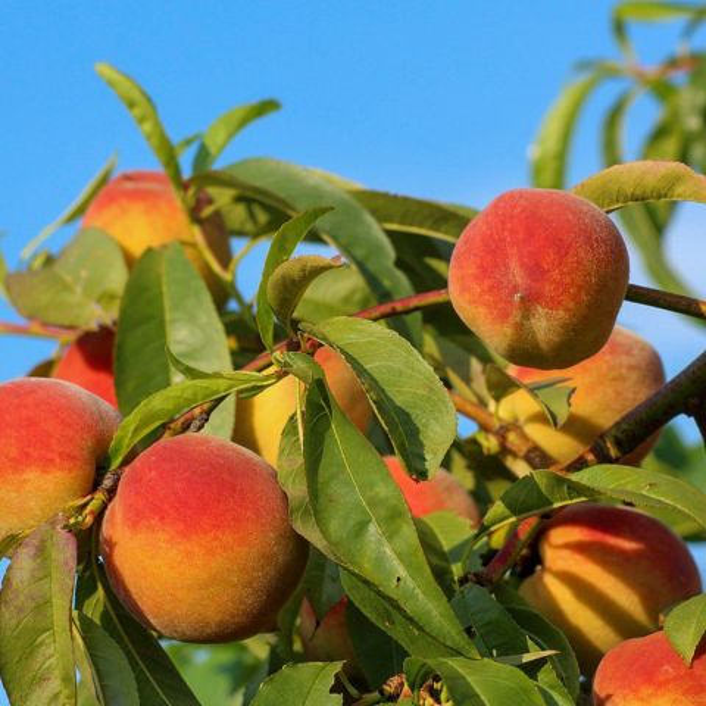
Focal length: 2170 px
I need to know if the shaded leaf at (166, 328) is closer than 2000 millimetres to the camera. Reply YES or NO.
YES
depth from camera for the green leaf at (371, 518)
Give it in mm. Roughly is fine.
673 millimetres
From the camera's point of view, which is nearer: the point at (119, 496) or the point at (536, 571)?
the point at (119, 496)
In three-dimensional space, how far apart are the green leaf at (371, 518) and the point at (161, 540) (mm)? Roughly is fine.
80 millimetres
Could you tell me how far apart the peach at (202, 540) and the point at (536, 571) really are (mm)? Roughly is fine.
191 millimetres
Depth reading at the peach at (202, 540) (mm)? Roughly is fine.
711 millimetres
